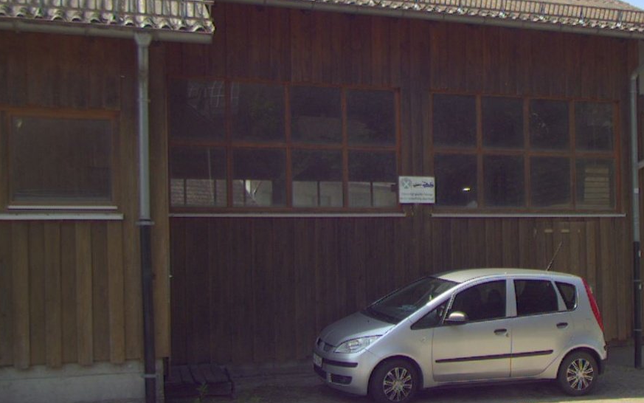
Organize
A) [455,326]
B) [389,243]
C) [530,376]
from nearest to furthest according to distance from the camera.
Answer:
[455,326], [530,376], [389,243]

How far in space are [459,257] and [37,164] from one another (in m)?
6.14

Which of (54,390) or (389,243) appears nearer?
(54,390)

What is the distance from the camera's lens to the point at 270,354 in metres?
10.6

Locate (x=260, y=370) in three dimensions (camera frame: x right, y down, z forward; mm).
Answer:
(-869, 2301, 10180)

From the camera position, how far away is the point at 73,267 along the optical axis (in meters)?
7.74

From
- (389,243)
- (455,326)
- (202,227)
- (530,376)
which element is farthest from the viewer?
(389,243)

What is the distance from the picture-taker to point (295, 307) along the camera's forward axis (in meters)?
10.6

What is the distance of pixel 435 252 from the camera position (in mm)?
11156

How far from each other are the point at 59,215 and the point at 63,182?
6.74 feet

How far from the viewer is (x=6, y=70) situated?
25.5 ft

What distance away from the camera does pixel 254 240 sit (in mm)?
10528

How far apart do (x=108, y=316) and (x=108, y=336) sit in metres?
0.21

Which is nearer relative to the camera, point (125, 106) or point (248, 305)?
point (125, 106)

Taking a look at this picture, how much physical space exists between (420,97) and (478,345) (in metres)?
4.17

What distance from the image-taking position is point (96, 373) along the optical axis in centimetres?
776

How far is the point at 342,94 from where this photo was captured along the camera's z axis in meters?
11.1

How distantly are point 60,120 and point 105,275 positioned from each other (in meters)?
2.80

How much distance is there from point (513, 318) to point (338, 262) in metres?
2.95

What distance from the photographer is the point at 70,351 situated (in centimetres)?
766

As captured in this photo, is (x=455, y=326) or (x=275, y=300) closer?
(x=455, y=326)

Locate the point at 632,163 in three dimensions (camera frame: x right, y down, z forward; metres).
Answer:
(5.28, -0.62, 12.11)

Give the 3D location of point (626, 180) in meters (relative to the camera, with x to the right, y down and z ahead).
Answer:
(5.17, -0.34, 12.07)
